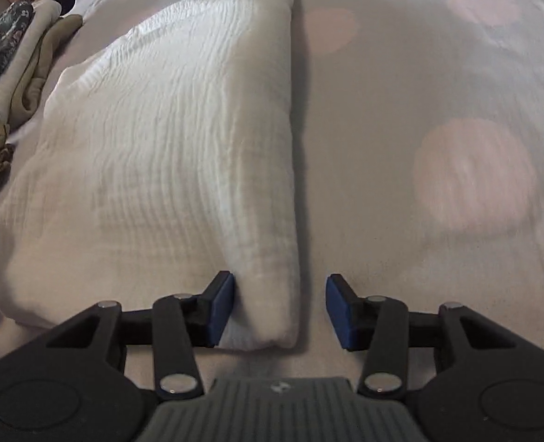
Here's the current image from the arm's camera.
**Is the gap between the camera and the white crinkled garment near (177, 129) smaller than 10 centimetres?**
No

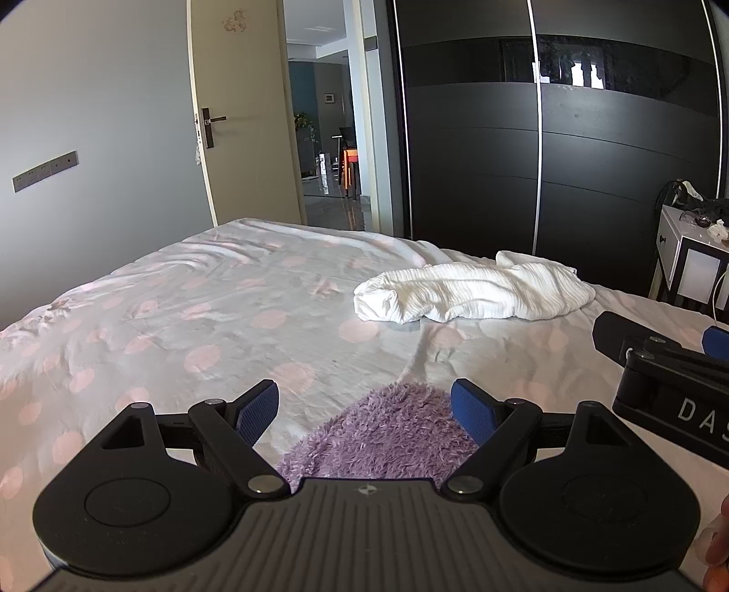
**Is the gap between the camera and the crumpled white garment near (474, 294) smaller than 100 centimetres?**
Yes

